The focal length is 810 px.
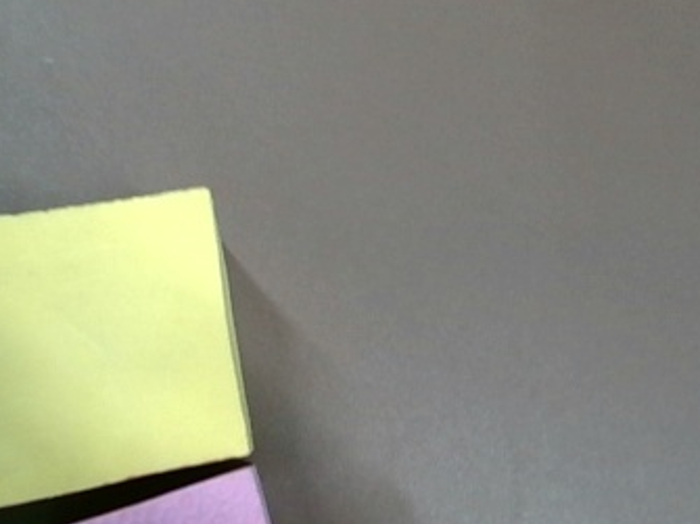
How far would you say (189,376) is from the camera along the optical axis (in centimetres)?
18.2

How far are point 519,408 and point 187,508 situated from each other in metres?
0.113

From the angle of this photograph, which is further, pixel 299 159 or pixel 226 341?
pixel 299 159

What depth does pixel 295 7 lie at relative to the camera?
0.874 ft

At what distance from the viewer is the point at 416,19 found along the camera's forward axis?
0.885 feet

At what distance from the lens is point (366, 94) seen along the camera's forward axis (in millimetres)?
262

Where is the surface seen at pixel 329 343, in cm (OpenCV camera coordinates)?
(-0.6, 2.4, 24.4)

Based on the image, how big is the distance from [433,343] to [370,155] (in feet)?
0.206

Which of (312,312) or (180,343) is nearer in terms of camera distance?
(180,343)

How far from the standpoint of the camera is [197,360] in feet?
0.602

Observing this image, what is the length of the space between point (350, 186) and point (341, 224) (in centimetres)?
1.3

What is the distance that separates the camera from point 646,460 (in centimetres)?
24.6

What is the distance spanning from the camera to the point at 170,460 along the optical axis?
7.02 inches

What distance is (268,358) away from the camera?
242 millimetres

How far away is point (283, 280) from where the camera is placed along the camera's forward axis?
24.7 centimetres

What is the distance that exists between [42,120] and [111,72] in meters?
0.026

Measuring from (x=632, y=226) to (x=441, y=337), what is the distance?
0.244 feet

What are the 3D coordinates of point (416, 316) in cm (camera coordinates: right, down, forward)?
(2.1, 1.7, 24.8)

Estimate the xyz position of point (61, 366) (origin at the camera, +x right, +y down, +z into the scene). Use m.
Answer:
(-0.063, 0.023, 0.180)

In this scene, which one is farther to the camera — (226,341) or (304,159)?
(304,159)

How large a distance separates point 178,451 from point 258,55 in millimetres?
136
